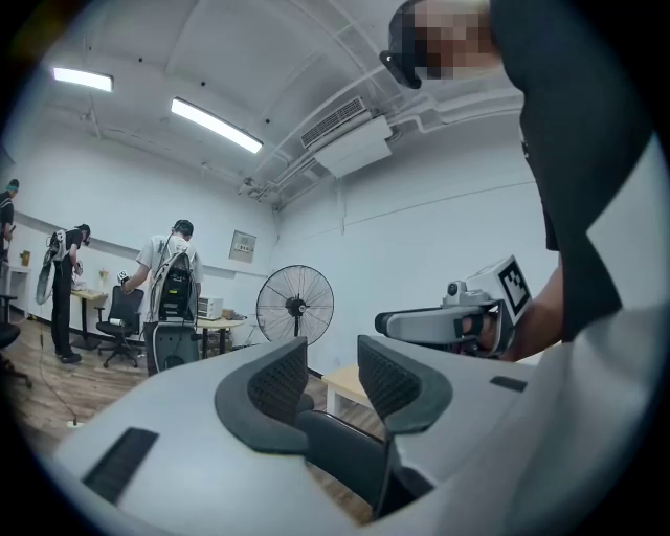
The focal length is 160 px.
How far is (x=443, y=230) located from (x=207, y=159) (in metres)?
3.709

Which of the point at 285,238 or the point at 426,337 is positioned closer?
the point at 426,337

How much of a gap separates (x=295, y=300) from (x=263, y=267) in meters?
2.065

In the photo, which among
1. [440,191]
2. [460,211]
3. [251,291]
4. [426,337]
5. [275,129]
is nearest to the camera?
[426,337]

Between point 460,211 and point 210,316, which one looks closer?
point 460,211

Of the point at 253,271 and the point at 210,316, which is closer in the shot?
the point at 210,316

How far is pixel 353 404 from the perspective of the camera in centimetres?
134.5

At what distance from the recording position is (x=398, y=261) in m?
1.641

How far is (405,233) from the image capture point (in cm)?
163.9

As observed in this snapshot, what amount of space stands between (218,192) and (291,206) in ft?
5.029

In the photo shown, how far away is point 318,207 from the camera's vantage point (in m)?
2.677

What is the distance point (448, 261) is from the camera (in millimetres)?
1312

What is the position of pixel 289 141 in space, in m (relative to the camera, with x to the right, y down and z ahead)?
(-0.661, -1.865, 2.029)

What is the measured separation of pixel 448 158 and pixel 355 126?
1.145 meters

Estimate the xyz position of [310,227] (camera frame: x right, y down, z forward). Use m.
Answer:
(-0.388, -0.622, 2.707)

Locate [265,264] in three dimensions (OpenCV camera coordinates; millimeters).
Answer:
(-1428, 26, 3206)

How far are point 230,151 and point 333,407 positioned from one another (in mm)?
3416

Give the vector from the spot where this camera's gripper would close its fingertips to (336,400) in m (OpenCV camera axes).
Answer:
(0.013, 0.664, 0.560)

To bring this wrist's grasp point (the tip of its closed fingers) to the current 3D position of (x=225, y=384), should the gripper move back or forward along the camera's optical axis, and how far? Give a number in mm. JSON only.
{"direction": "back", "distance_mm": 52}

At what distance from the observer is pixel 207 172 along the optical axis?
231.9 centimetres

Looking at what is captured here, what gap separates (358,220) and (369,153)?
0.886 m

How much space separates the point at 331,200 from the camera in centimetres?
250.0

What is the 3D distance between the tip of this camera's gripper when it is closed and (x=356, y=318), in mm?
1847

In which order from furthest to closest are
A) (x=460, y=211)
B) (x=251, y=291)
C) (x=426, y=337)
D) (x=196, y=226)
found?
(x=251, y=291), (x=196, y=226), (x=460, y=211), (x=426, y=337)

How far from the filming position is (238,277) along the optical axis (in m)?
2.806

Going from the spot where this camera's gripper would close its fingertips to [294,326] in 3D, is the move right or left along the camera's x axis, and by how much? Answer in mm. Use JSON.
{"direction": "left", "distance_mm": 369}

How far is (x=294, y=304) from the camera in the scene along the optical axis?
1.419m
